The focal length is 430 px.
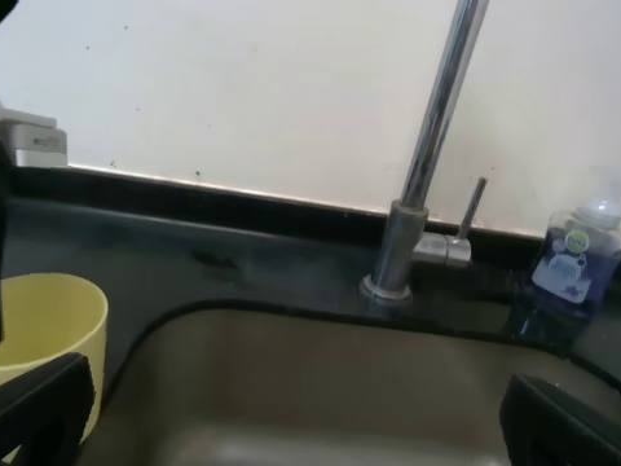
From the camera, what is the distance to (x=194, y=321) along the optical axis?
349 millimetres

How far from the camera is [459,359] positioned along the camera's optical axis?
378mm

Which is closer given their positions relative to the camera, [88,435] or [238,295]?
[88,435]

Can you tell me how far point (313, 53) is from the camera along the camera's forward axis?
1.418 feet

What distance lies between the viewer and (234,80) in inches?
17.40

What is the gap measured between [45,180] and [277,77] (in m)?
0.282

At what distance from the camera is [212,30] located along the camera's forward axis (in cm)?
42.1

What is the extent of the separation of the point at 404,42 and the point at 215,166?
23.9cm

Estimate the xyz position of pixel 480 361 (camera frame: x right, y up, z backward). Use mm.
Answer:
(151, -115, -380)

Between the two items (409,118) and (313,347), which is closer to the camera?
(313,347)

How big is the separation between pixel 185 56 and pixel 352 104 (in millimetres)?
180

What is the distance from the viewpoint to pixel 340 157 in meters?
0.479

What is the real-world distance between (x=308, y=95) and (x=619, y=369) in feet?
1.293

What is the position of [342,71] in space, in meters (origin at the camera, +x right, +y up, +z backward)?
(0.032, 0.167, -0.441)

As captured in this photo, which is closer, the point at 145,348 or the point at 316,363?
the point at 145,348

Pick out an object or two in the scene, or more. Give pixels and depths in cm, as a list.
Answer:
- blue soap bottle (577,259): 44.4 cm

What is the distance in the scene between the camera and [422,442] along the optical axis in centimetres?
29.3

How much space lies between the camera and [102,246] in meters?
0.422
